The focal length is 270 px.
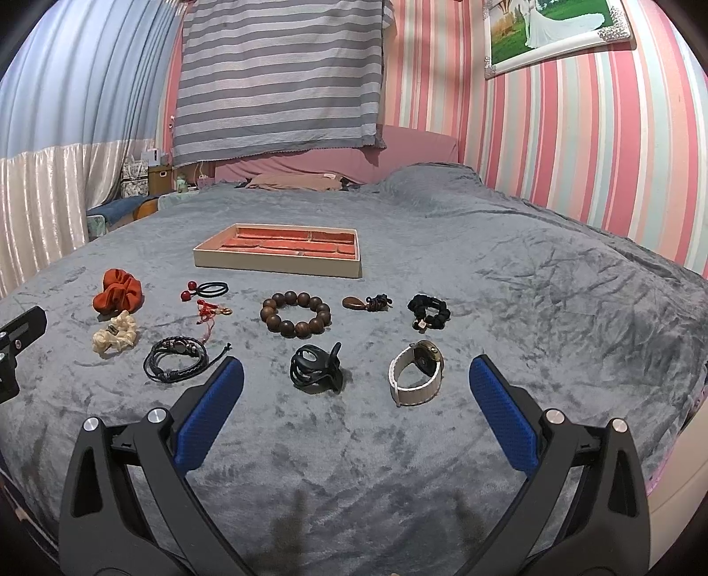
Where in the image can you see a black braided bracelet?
[176,364]

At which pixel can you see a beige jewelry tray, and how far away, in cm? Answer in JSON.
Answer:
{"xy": [275, 267], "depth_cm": 48.7}

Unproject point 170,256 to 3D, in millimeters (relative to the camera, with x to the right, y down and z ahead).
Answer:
(-425, -59, 529)

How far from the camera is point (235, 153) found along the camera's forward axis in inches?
72.50

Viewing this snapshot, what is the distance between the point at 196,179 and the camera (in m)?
1.949

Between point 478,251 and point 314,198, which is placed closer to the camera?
point 478,251

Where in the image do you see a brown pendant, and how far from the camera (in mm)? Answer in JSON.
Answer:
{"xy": [367, 302], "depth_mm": 401}

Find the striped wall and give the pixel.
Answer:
(598, 133)

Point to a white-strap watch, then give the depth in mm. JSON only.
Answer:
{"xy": [417, 379], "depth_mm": 283}

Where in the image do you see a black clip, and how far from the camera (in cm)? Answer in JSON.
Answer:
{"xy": [317, 367], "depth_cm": 24.1}

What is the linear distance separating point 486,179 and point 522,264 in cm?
148.1

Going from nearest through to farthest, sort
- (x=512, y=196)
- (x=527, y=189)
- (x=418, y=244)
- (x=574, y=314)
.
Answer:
(x=574, y=314) < (x=418, y=244) < (x=527, y=189) < (x=512, y=196)

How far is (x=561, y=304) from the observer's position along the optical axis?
0.376 metres

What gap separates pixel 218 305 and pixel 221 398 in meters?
0.313

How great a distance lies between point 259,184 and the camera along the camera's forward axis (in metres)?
1.677

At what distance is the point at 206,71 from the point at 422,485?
2.650 m

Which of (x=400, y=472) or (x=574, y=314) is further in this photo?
(x=574, y=314)

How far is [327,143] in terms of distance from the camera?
1.913 m

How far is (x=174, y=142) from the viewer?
1737mm

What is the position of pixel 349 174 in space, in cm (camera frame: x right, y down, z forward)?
(-3.6, -83.3, 201.0)

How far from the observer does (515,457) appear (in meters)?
0.063

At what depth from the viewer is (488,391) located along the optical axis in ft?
0.303

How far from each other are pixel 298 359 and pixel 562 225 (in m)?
0.734
